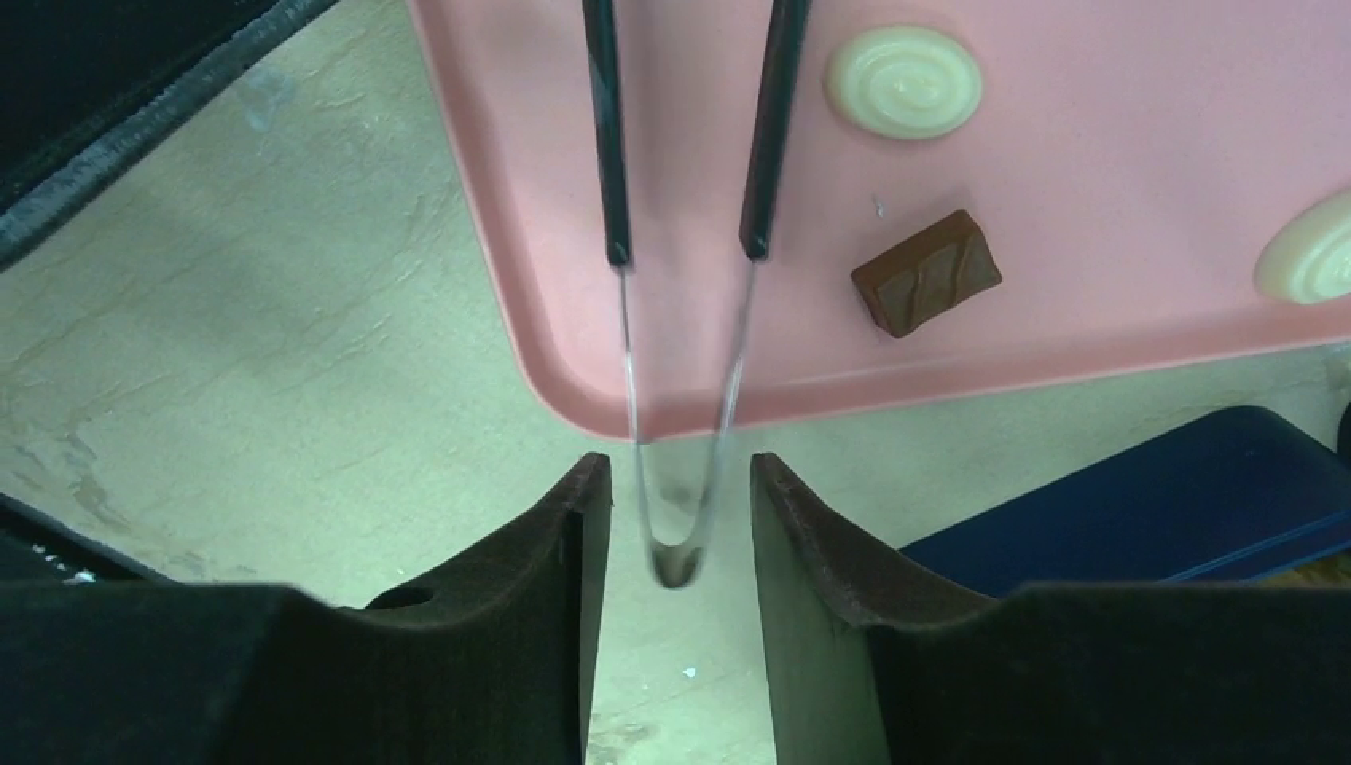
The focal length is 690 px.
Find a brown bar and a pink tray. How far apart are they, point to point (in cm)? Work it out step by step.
Brown bar: pixel (935, 270), depth ≈ 18.7 cm
Pink tray: pixel (1151, 142), depth ≈ 18.5 cm
Difference across the image ≈ 6.8 cm
Depth difference = 18.7 − 18.5 = 0.2 cm
Straight-line distance = √(difference across the image² + depth difference²) = √(6.8² + 0.2²) = 6.8 cm
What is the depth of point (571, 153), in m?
0.183
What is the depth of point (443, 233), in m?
0.195
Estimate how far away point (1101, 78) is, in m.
0.177
